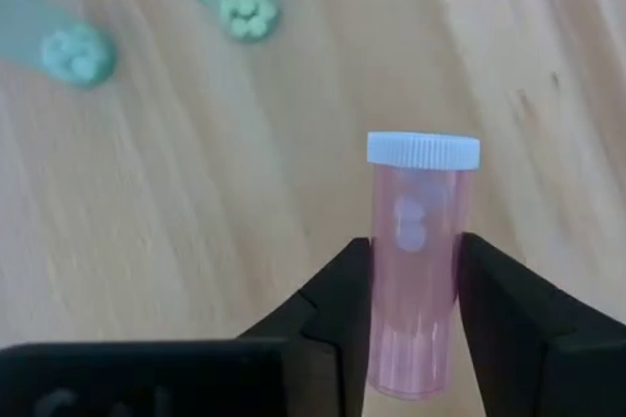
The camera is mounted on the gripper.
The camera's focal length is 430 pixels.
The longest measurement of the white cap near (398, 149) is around 2.3 cm.
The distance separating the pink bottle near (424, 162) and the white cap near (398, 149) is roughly 0.6 cm.
